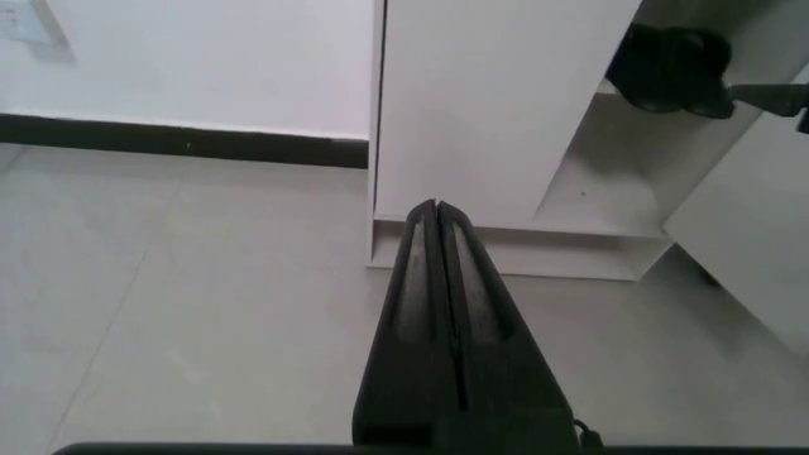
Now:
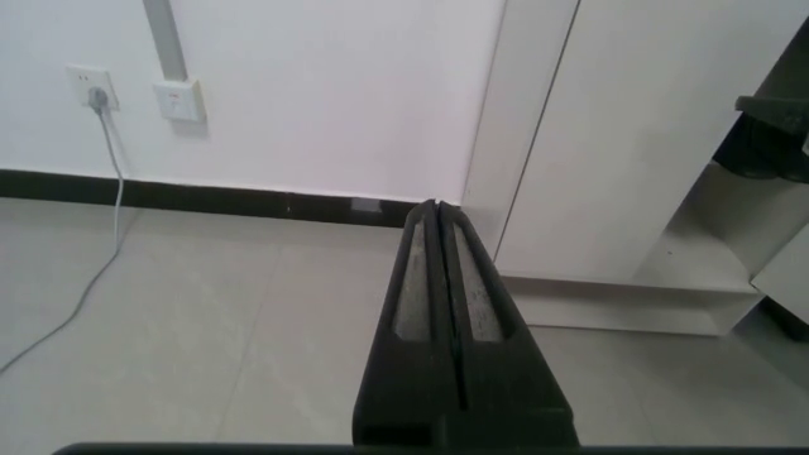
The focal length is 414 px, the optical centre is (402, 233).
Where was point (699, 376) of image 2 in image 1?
[603, 322]
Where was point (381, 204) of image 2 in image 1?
[287, 139]
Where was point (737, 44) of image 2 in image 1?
out of view
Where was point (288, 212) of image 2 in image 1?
[185, 149]
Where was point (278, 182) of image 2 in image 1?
[167, 115]
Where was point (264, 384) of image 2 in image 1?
[132, 331]
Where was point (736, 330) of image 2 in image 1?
[656, 275]
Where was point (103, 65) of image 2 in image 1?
out of view
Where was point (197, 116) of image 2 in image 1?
[50, 38]
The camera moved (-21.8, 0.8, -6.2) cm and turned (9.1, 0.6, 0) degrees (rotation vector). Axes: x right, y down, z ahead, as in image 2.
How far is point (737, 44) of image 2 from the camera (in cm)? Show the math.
In image 1: out of view, so can't triangulate
Estimated depth ~ 50.1 cm
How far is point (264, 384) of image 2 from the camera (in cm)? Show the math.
In image 1: (132, 331)
Lens distortion: small
Corrected for the turn = (132, 331) rotated by (-9.1, -0.6, 0) degrees = (111, 405)
Shift in x = 111 - 264 = -153 px
Pixels from centre = 111 - 402 = -291 px
Depth = (focal length * move right - pixels from centre * move ahead) / shift = (414 * (-21.8) - (-291) * (-6.2)) / (-153) = (-9025.2 - 1804.2) / (-153) = -10829.4 / (-153) = 70.8 cm
